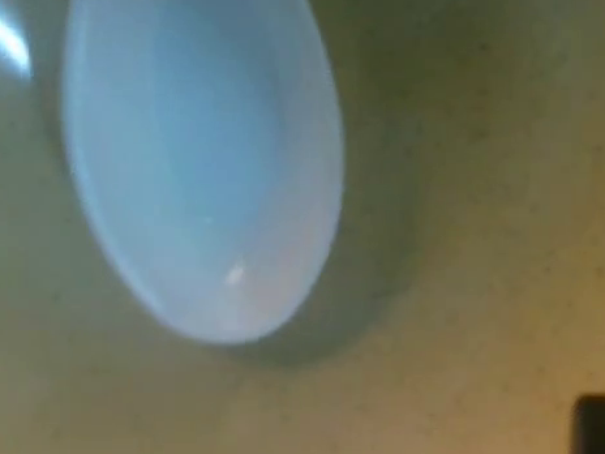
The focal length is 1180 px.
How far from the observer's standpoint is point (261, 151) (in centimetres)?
19.2

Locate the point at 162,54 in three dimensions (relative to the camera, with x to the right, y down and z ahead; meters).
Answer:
(-0.022, -0.027, 0.190)

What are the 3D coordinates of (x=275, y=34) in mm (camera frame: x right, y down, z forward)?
(-4, -30, 186)

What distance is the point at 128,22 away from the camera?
0.189 metres

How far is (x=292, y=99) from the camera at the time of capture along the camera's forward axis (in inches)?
7.44

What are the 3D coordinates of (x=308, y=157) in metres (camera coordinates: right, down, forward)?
(0.001, -0.011, 0.192)

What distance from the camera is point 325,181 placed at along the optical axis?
193 mm

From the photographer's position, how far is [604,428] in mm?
105

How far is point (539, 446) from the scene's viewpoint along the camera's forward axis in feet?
0.664

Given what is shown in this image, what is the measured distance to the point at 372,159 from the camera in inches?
7.50

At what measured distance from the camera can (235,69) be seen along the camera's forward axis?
0.619 ft

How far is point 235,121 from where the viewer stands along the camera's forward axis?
19.1 centimetres
